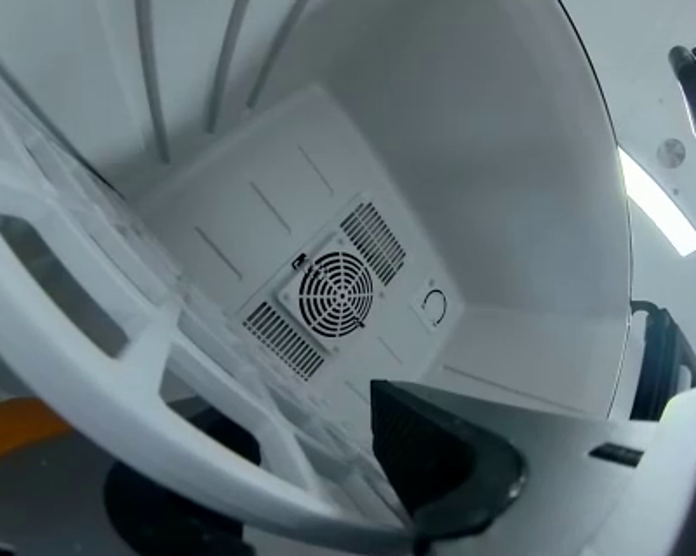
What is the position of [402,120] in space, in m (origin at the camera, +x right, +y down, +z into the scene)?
(0.054, -0.143, 0.218)

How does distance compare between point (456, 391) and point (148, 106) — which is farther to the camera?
point (456, 391)

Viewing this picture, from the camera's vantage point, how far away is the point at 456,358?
12.38 inches

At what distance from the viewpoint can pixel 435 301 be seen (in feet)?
1.084

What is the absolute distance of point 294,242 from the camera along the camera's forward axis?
22.4 centimetres

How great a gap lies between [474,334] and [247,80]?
35.2cm

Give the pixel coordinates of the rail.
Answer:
(94,374)

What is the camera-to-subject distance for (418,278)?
31.1 centimetres

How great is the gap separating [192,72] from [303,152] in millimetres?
145

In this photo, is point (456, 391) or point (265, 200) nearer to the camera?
point (265, 200)

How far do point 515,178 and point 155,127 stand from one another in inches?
10.04

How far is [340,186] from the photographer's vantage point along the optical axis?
24.5cm

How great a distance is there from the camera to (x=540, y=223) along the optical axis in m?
0.210

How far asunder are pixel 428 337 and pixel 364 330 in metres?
0.103

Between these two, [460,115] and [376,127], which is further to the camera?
[376,127]

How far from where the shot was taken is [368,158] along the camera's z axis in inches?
10.21

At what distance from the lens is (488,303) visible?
1.088 feet

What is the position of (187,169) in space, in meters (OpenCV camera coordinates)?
(-0.122, -0.082, 0.166)
